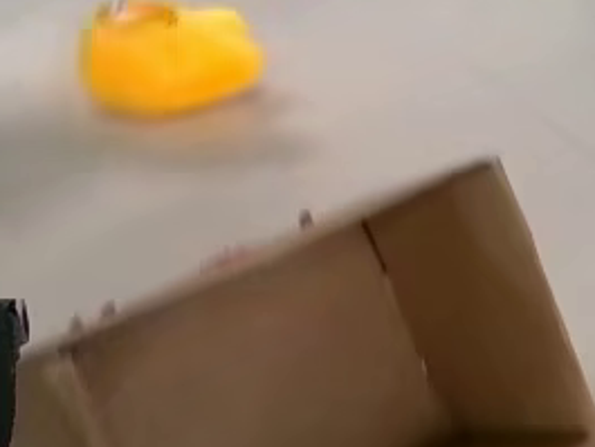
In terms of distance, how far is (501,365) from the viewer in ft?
0.871

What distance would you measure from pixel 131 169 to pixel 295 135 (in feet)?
0.311

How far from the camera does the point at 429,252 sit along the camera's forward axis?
0.274 meters

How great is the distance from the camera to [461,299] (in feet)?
0.889

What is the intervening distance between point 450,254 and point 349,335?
4.0 cm

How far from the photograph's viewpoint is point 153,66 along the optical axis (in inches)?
18.26

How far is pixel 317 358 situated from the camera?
265mm

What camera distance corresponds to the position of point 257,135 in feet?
1.562

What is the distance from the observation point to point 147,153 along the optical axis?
44.9 cm

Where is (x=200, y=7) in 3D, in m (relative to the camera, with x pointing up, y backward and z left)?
(0.152, -0.628, 0.069)

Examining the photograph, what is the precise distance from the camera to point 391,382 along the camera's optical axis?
0.278 m

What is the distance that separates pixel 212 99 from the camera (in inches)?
19.47

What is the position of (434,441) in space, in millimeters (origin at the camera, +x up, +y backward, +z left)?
(-69, -282, -43)

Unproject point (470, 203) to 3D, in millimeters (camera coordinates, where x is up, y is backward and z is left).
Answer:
(7, -260, -50)
